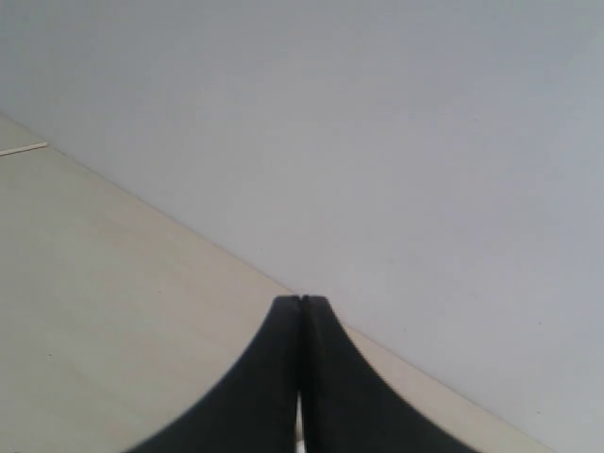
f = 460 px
> From where the camera sits, does the pale grey wall at x=396, y=142 lie nearer than pixel x=377, y=425? (yes/no)
no
> Give me the depth of pixel x=439, y=293. Reply in plain English.
The distance from the camera to pixel x=439, y=293 is 65.5 centimetres.
> Checking: how far is pixel x=551, y=293 from my camera right now? Reply in plain English.
The scene depth at pixel x=551, y=293 is 62.6 centimetres.
> In terms of depth, which comes first from the camera: pixel x=289, y=274 or pixel x=304, y=101? Reply in plain English.
Of pixel x=289, y=274 and pixel x=304, y=101, the one in front from the camera's view is pixel x=304, y=101.
> Give me the depth of pixel x=351, y=335. Reply in plain English.
The range from the camera to pixel x=351, y=335 is 68.0 centimetres.
